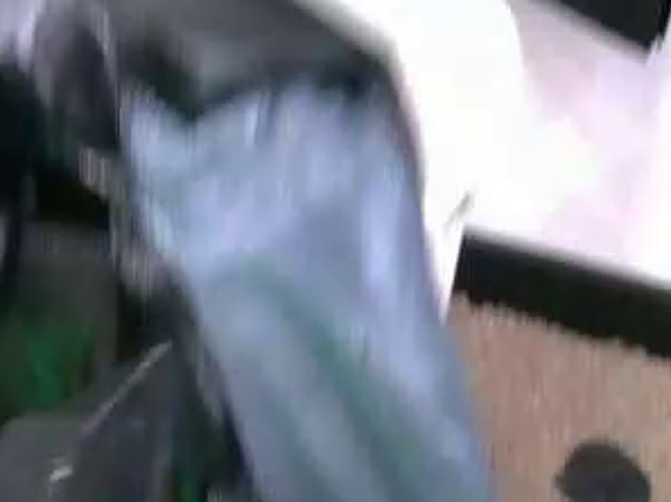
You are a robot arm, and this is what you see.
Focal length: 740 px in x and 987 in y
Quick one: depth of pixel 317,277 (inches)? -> It's about 6.4 inches away.
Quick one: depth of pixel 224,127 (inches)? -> It's about 6.7 inches away.
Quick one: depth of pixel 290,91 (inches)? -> It's about 6.8 inches away.
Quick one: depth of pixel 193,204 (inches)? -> It's about 6.6 inches away.
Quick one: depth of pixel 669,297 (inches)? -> It's about 21.8 inches away.
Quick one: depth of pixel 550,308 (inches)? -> It's about 23.1 inches away.
